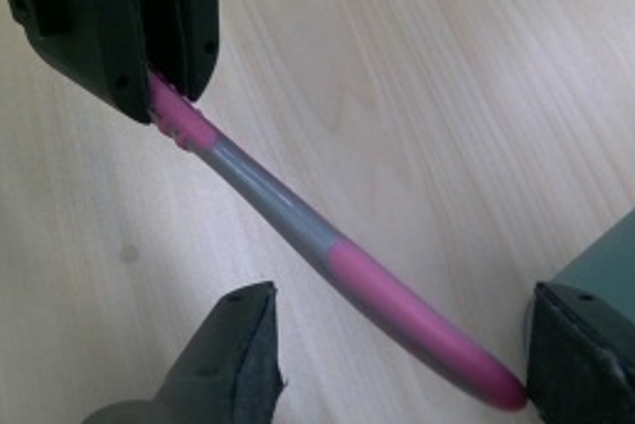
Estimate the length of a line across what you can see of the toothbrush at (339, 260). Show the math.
Real size: about 9.0 cm
Opposite edges: (151, 102), (515, 408)
Apparent size = sqrt((515 - 151)^2 + (408 - 102)^2) = 476 px
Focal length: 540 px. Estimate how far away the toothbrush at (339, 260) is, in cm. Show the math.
Depth = focal length * real size / apparent size = 540 * 9.0 / 476 = 10.2 cm
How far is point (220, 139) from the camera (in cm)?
10.6
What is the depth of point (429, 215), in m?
0.21
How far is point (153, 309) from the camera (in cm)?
17.0
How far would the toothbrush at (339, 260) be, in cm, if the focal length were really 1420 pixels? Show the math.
Depth = focal length * real size / apparent size = 1420 * 9.0 / 476 = 26.8 cm
